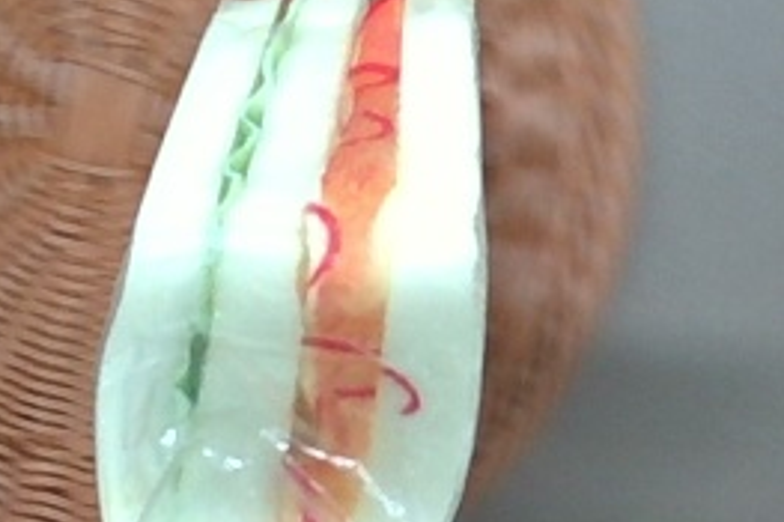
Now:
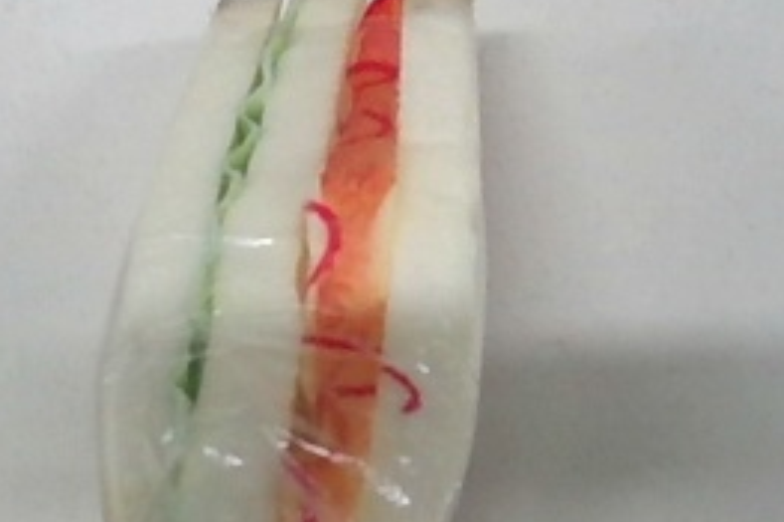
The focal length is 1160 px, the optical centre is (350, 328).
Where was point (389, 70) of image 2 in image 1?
moved
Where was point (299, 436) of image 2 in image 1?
moved
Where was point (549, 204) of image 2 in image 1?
out of view
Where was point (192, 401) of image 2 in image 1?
moved
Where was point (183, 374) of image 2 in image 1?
moved
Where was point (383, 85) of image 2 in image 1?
moved
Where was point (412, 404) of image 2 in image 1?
moved
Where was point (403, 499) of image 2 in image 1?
moved
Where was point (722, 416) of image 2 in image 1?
out of view
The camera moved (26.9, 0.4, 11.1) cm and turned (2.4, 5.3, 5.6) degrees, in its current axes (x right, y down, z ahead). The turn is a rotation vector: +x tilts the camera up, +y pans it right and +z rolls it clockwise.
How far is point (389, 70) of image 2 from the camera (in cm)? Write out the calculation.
Same point in image 1: it moved, so can't triangulate
Depth by eye ≈ 17.8 cm
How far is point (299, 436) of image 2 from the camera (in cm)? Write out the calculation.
Same point in image 1: it moved, so can't triangulate
Depth by eye ≈ 14.0 cm
